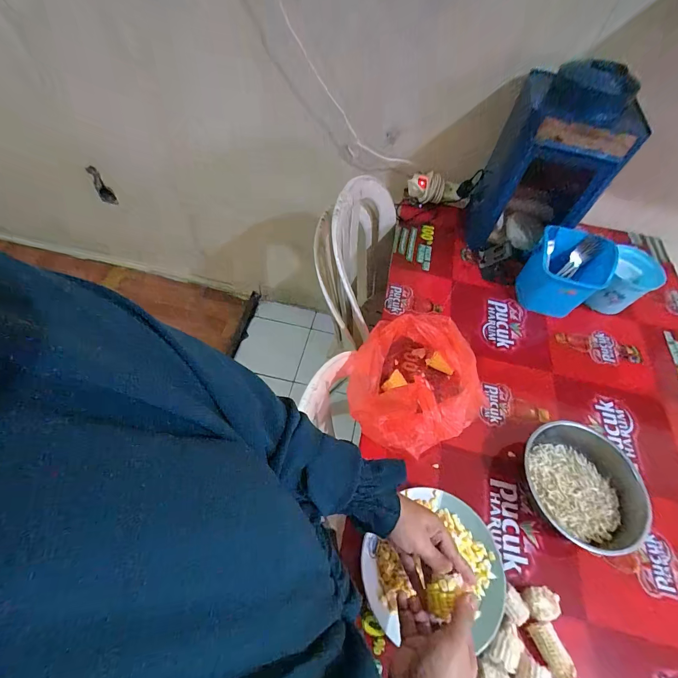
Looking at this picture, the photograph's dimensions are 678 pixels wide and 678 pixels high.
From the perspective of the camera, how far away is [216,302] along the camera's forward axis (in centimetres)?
163.2

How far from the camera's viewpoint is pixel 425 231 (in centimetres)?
95.8

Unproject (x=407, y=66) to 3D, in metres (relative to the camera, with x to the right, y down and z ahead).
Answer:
(0.154, -0.608, 0.759)

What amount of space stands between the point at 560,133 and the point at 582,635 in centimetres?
91.5

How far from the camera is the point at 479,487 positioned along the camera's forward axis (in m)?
0.603

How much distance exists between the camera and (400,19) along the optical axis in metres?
0.585

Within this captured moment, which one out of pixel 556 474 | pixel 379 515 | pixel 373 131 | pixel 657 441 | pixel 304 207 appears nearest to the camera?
pixel 379 515

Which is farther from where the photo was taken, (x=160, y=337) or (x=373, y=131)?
(x=373, y=131)

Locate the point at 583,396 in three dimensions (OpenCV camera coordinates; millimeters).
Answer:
(530, 124, 737)

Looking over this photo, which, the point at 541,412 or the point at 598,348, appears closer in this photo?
the point at 541,412

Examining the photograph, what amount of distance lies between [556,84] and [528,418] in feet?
2.230

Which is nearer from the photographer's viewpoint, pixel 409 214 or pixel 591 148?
pixel 591 148

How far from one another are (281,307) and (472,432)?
1202mm

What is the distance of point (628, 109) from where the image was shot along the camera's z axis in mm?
649

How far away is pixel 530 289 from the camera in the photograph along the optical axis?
31.40 inches

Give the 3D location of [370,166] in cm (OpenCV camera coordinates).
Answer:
(9.5, -52.9, 104.5)

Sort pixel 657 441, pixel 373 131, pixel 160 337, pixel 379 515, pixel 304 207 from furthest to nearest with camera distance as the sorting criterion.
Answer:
pixel 304 207 → pixel 373 131 → pixel 657 441 → pixel 379 515 → pixel 160 337

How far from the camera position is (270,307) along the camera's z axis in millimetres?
1660

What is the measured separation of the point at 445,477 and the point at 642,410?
1.574 ft

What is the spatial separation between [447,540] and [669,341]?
0.808 metres

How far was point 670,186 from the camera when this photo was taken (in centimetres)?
111.5

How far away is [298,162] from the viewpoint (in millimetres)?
1150

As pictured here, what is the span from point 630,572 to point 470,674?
42.1cm
